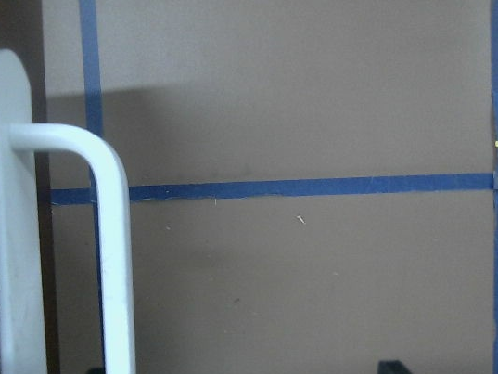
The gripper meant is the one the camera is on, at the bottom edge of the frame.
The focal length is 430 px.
**Is the handle at column 119, row 300 leftward or rightward of the gripper?**
For the handle at column 119, row 300, it's left.

